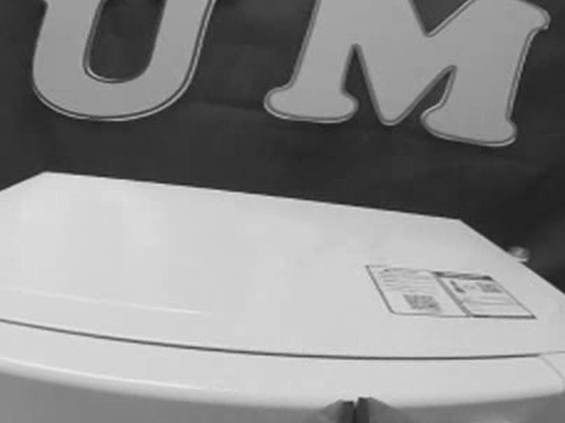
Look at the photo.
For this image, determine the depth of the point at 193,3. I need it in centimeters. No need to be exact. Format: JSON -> {"estimate_cm": 51}
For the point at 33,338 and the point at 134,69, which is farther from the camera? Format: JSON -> {"estimate": "point at 134,69"}
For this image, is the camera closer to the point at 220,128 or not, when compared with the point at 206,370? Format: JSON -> {"estimate": false}
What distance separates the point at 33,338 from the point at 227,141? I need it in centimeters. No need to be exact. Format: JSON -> {"estimate_cm": 45}
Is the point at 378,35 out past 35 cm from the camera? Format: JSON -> {"estimate": true}
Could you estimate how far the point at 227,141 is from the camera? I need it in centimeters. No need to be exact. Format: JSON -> {"estimate_cm": 56}
